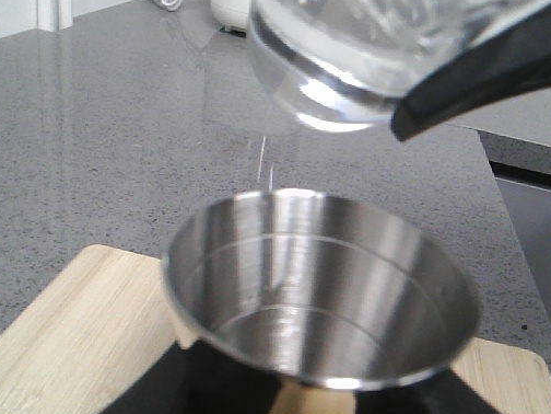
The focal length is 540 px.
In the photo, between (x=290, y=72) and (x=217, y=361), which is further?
(x=290, y=72)

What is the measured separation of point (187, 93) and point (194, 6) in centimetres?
51.1

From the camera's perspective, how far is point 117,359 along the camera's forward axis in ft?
0.862

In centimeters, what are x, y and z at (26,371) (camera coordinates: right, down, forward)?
(-11.0, 7.3, 24.9)

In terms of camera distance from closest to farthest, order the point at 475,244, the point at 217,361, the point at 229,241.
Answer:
the point at 217,361 → the point at 229,241 → the point at 475,244

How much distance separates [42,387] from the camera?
243 mm

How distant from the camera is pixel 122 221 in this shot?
0.392 m

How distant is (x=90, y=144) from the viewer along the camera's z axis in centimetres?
48.8

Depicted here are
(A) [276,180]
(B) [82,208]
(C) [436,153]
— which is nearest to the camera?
(B) [82,208]

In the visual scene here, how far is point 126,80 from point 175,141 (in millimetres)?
170

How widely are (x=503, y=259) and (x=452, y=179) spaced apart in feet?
0.464

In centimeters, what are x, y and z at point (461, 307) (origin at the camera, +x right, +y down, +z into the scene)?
(3.8, 2.0, 10.8)

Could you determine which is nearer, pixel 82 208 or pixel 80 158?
pixel 82 208

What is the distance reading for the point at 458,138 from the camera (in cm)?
67.0

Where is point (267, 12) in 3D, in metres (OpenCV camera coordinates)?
(-0.002, -0.041, 0.114)

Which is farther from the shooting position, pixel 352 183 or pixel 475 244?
pixel 352 183

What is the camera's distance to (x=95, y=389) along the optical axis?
0.247 metres

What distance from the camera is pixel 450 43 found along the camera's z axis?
3.98 inches

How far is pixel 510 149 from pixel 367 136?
22.9cm

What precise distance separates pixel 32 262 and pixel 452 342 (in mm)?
297

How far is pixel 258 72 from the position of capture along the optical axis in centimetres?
12.0

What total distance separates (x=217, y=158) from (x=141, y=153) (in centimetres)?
6.7

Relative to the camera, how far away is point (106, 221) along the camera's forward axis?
1.276 ft
